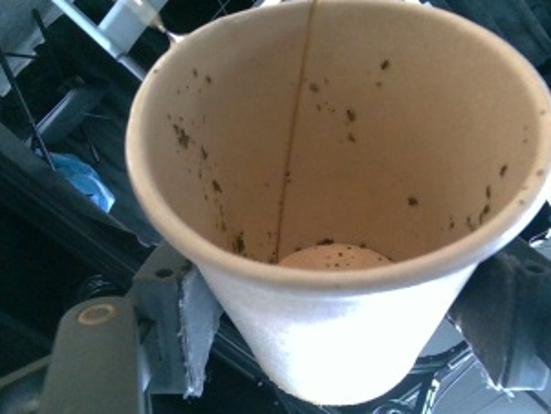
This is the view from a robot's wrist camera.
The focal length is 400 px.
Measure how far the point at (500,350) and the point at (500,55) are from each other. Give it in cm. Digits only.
5.4
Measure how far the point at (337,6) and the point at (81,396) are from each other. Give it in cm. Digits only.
8.2
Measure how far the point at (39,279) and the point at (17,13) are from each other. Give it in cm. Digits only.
120.9
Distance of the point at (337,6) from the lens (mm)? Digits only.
82
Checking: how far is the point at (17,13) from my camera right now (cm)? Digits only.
169.4
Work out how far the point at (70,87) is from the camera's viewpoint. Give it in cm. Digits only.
155.1
